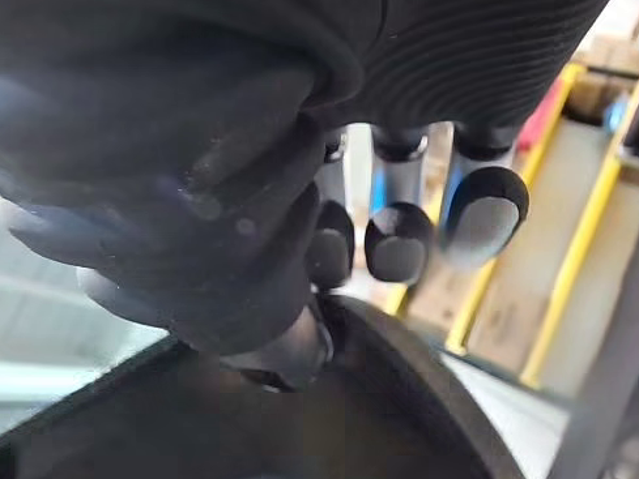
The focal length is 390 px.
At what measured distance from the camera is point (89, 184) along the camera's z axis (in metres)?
0.06

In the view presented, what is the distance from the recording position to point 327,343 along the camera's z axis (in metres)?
0.10

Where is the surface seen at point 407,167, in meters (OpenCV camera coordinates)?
(0.027, -0.021, 0.122)

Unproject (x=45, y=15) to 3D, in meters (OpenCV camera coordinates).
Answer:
(-0.028, -0.023, 0.045)

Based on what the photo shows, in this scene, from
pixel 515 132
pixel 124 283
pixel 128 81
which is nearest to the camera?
pixel 128 81

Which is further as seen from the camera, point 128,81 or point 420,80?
point 420,80

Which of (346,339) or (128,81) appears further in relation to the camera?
(346,339)

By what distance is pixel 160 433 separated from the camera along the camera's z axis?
0.465ft

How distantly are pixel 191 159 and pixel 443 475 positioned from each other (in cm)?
9.8

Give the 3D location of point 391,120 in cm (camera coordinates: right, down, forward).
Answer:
(1.6, -2.6, 9.2)

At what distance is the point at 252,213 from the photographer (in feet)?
0.22

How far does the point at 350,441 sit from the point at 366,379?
2.6 cm

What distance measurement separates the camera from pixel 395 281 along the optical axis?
12.7cm

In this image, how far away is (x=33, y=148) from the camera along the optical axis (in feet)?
0.17

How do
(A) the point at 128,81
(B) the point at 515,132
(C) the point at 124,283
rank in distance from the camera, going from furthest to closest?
(B) the point at 515,132 → (C) the point at 124,283 → (A) the point at 128,81

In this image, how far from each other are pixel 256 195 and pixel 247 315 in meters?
0.02

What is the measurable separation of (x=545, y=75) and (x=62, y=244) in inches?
3.58

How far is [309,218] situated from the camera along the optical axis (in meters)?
0.08

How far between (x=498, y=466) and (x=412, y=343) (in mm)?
36

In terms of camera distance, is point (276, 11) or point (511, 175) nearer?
point (276, 11)

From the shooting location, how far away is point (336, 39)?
6.2 cm

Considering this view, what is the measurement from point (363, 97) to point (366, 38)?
0.02 m

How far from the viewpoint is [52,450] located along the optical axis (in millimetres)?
169
